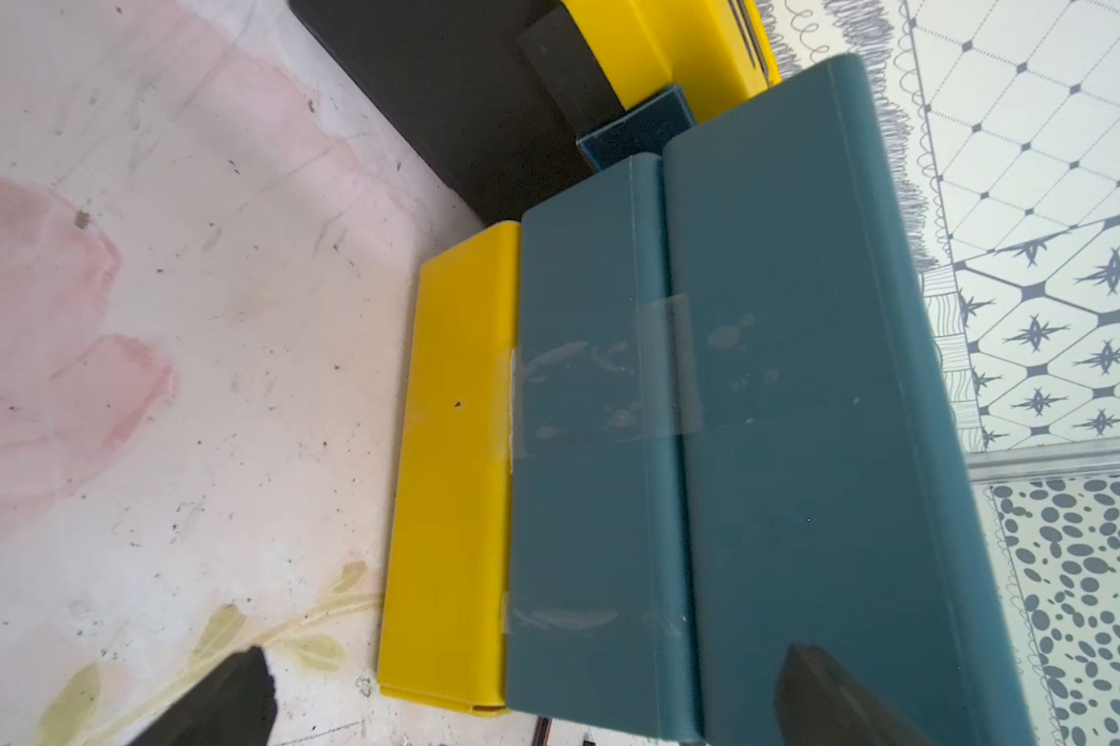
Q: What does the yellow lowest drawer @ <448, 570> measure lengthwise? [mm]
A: About 202 millimeters.
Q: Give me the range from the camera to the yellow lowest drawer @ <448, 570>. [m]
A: About 0.23 meters.
